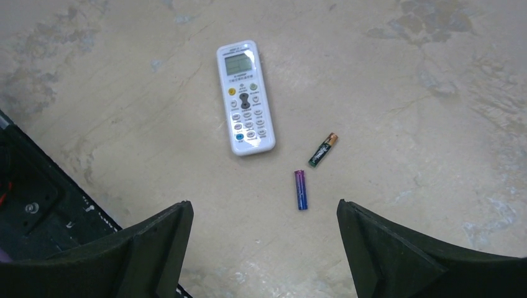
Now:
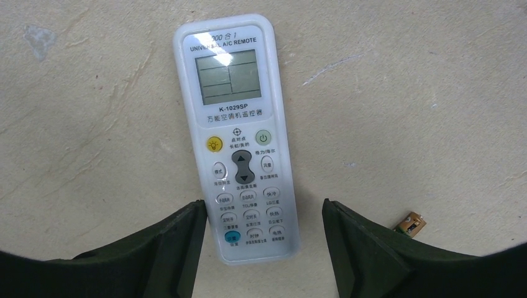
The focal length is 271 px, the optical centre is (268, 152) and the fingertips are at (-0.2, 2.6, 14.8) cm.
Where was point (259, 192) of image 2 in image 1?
[252, 112]
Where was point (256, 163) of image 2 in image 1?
[250, 98]
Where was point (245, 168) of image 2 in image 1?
[245, 100]
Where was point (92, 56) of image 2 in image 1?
[175, 69]
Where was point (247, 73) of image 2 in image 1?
[246, 62]
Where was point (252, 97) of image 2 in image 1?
[248, 70]
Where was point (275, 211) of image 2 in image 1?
[260, 121]
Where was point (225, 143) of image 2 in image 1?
[236, 91]
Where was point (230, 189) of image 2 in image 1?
[238, 112]
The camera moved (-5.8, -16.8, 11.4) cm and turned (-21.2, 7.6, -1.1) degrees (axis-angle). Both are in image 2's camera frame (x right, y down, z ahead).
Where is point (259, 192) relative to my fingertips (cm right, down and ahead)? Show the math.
Same point in image 1: (252, 112)
Lens distortion: small
Without the rotation = (252, 112) rotated by (21.2, -7.6, 1.1) degrees = (212, -5)
Disparity in y = -5 − 192 = -197 px
Pixels from centre = -5 − 152 = -157 px
Depth = (focal length × move down − pixels from centre × move ahead) ÷ disparity = (271 × (-16.8) − (-157) × 11.4) ÷ (-197) = (-4552.8 − (-1789.8)) ÷ (-197) = -2763 ÷ (-197) = 14.0 cm
Right of the camera = (x − centre x) × depth ÷ focal length = (259 − 268) × 14.0 ÷ 271 = -0.5 cm
Down from the camera = (y − centre y) × depth ÷ focal length = (192 − 152) × 14.0 ÷ 271 = 2.1 cm
From the fingertips = (right, down, depth) − fingertips = (-0.5, 2.1, 14.0) − (-0.2, 2.6, 14.8) = (-0.3, -0.5, -0.8) cm
Between the fingers? yes
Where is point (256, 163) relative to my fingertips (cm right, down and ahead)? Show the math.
Same point in image 1: (250, 98)
Lens distortion: small
Without the rotation = (250, 98) rotated by (21.2, -7.6, 1.1) degrees = (209, -24)
Disparity in y = -24 − 163 = -187 px
Pixels from centre = -24 − 152 = -176 px
Depth = (focal length × move down − pixels from centre × move ahead) ÷ disparity = (271 × (-16.8) − (-176) × 11.4) ÷ (-187) = (-4552.8 − (-2006.4)) ÷ (-187) = -2546.4 ÷ (-187) = 13.6 cm
Right of the camera = (x − centre x) × depth ÷ focal length = (256 − 268) × 13.6 ÷ 271 = -0.6 cm
Down from the camera = (y − centre y) × depth ÷ focal length = (163 − 152) × 13.6 ÷ 271 = 0.6 cm
From the fingertips = (right, down, depth) − fingertips = (-0.6, 0.6, 13.6) − (-0.2, 2.6, 14.8) = (-0.4, -2.0, -1.2) cm
Between the fingers? no
